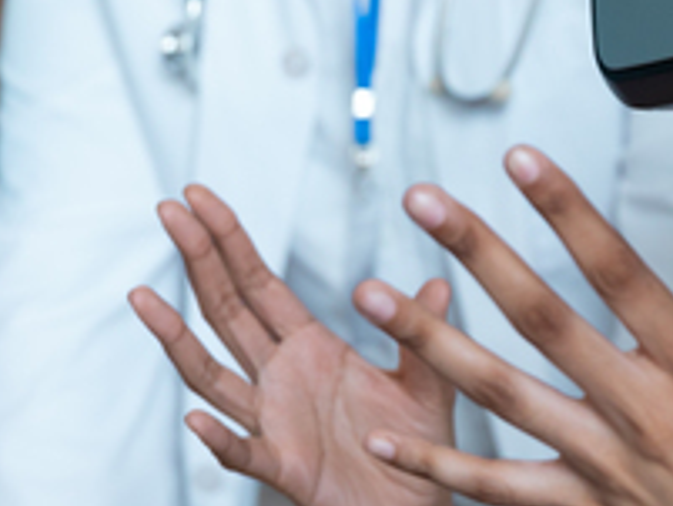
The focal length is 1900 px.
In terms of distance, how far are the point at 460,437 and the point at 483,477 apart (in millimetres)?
685

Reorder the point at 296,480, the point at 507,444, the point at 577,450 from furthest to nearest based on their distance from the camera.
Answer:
the point at 507,444
the point at 296,480
the point at 577,450

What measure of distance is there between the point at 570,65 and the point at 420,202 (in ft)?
2.23

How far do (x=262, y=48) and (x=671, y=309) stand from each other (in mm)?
805

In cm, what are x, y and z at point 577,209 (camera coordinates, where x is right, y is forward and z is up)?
(11, 85, 2)

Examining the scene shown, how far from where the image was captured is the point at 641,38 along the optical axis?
97cm

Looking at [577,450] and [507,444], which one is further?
[507,444]

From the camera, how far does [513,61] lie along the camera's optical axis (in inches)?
58.6

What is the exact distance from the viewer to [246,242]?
43.3 inches

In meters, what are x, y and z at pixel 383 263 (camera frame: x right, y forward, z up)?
(0.04, 1.56, -0.01)

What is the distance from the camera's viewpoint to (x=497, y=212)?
1516mm

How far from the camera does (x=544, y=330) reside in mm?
844

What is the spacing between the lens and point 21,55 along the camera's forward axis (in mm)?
1665

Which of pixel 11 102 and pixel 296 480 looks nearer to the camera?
pixel 296 480

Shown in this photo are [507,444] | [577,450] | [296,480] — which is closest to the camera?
[577,450]

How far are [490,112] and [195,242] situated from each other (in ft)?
1.55

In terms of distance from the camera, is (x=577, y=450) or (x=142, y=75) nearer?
(x=577, y=450)

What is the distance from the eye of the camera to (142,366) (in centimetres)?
161

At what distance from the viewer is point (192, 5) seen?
1.60 metres

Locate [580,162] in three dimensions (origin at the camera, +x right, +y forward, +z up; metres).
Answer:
(0.20, 1.51, 0.07)

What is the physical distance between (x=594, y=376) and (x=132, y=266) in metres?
0.84

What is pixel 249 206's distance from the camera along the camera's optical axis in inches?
61.7

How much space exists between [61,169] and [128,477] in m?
0.26
